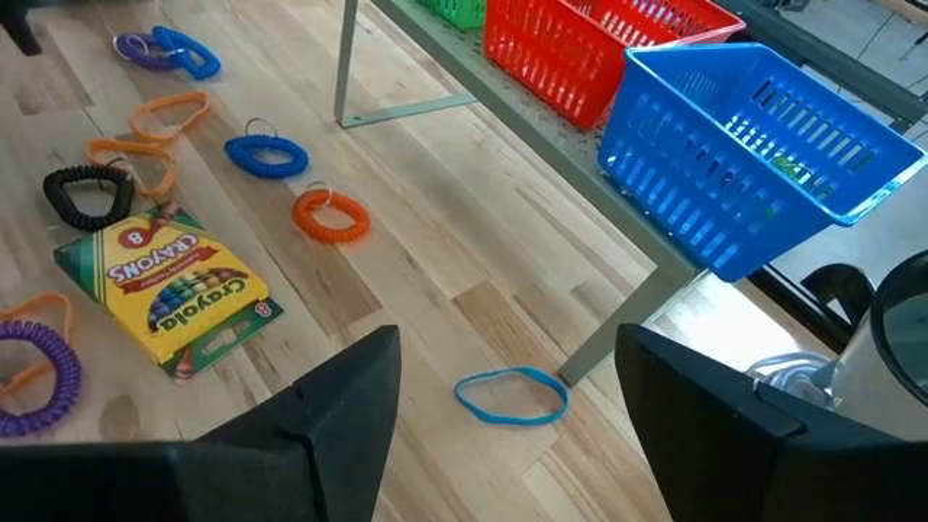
Q: A list of the two items meant to run from right to left was accidentally written left to right. Which item heads that mistaken list, the black coil @ (x=81, y=173) or the orange coil @ (x=313, y=197)?
A: the black coil
Q: With a left-right mirroring error, which side of the gripper would the black coil @ (x=81, y=173) show up on in the camera image, right or left?
A: right
Q: Turned upside down, would this picture show the orange coil @ (x=313, y=197) on the gripper's left?
A: no
